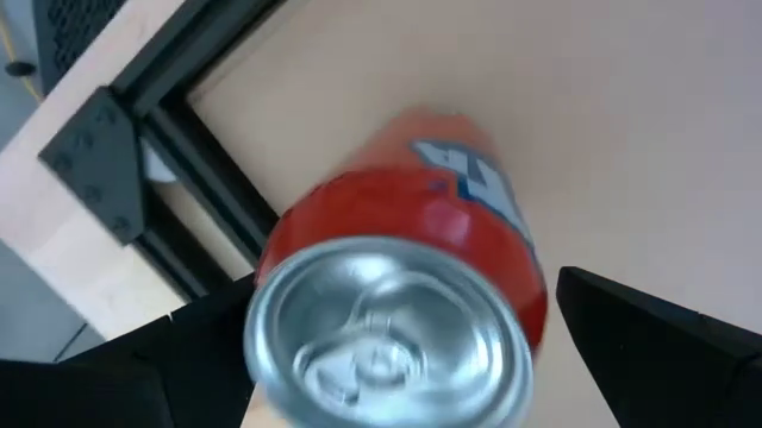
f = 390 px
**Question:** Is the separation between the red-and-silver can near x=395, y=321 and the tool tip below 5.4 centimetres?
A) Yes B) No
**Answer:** A

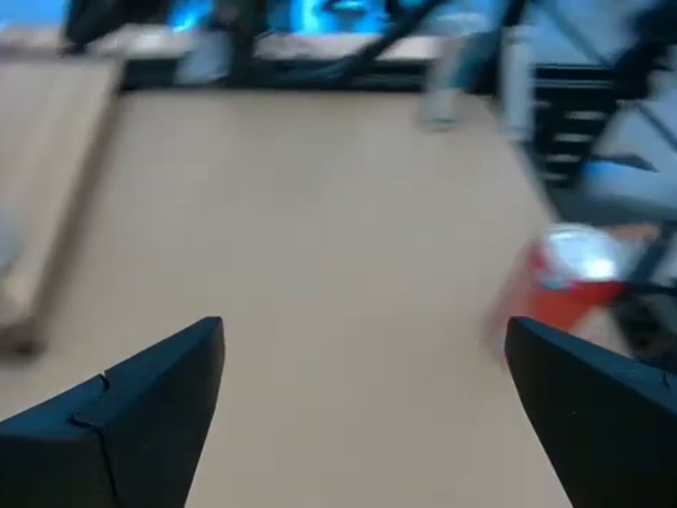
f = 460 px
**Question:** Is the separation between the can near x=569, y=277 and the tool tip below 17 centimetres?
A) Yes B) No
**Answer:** B

